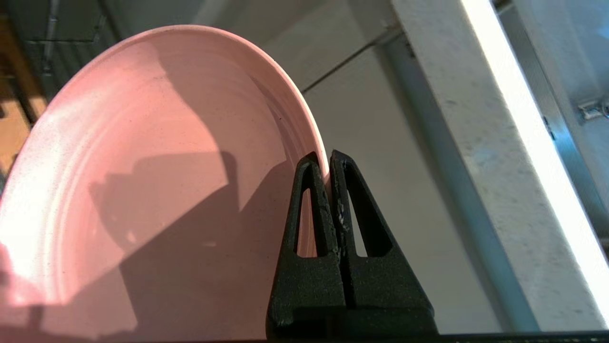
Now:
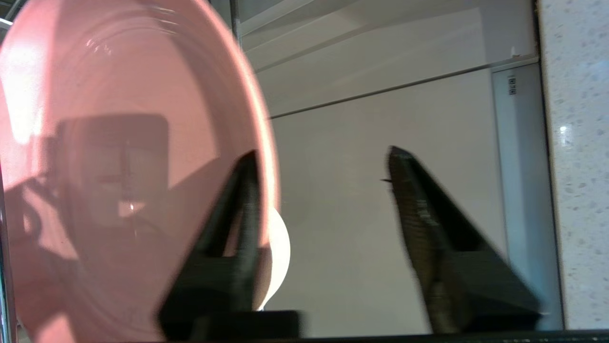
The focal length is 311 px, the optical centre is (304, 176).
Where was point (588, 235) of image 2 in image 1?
[497, 179]
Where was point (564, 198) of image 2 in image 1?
[466, 150]
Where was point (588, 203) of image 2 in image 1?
[487, 149]
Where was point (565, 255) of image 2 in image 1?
[487, 203]
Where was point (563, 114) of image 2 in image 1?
[436, 70]
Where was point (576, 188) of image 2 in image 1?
[473, 137]
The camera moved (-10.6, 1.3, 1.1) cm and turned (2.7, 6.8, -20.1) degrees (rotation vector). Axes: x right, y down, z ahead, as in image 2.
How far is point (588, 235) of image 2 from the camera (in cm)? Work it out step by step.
Same point in image 1: (497, 179)
Lens distortion: small
Without the rotation = (497, 179) rotated by (-2.7, -6.8, 20.1) degrees = (437, 249)
Disparity in x = 437 - 588 = -151 px
Pixels from centre = 437 - 304 = 133 px
Depth = (focal length * move right - pixels from centre * move ahead) / disparity = (311 * (-10.6) - 133 * 1.1) / (-151) = (-3296.6 - 146.3) / (-151) = -3442.9 / (-151) = 22.8 cm
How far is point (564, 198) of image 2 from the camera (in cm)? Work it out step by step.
Same point in image 1: (466, 150)
Lens distortion: small
Without the rotation = (466, 150) rotated by (-2.7, -6.8, 20.1) degrees = (419, 213)
Disparity in x = 419 - 564 = -145 px
Pixels from centre = 419 - 304 = 115 px
Depth = (focal length * move right - pixels from centre * move ahead) / disparity = (311 * (-10.6) - 115 * 1.1) / (-145) = (-3296.6 - 126.5) / (-145) = -3423.1 / (-145) = 23.6 cm
